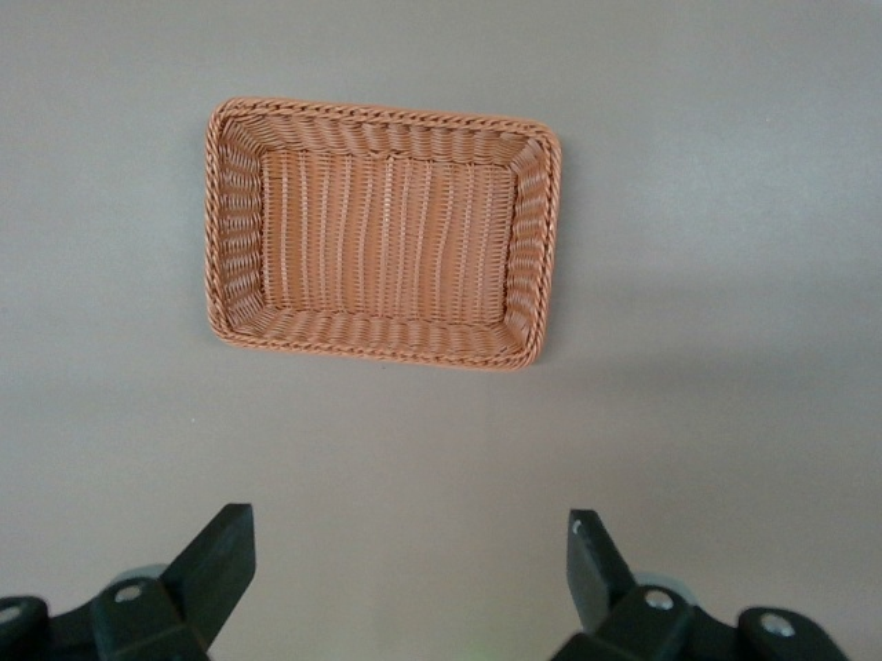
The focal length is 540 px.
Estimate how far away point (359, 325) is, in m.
0.590
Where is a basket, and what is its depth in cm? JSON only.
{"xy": [375, 233], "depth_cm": 58.6}
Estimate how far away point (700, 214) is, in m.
0.577
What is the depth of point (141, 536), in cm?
65.7
